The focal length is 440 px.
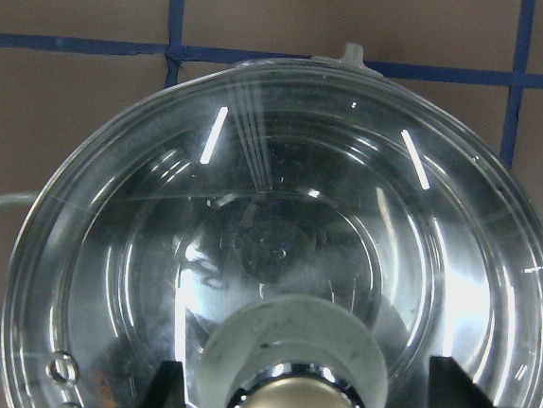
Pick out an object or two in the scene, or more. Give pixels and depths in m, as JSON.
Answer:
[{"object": "knob", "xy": [293, 405], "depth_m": 0.126}]

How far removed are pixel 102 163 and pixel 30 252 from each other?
4.6cm

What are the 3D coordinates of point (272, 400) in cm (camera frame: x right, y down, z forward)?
(0.0, 5.7, 12.6)

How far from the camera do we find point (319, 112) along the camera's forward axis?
0.184 m

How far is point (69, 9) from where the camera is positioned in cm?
29.4

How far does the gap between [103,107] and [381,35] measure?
0.642ft

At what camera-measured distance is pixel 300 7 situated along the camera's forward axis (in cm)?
29.6

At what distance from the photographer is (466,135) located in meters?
0.177

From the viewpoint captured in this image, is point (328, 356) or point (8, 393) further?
point (8, 393)

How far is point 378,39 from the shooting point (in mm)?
300

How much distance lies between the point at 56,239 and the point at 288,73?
0.114 metres

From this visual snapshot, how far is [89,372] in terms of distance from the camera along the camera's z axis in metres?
0.186

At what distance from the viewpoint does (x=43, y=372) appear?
0.178 meters

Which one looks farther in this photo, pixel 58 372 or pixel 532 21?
pixel 532 21

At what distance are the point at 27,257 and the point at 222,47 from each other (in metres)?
0.189

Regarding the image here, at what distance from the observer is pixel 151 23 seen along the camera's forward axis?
0.971 feet

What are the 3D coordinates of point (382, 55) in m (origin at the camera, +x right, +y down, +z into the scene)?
(0.076, -0.101, 0.301)

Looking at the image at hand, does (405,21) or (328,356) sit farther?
(405,21)
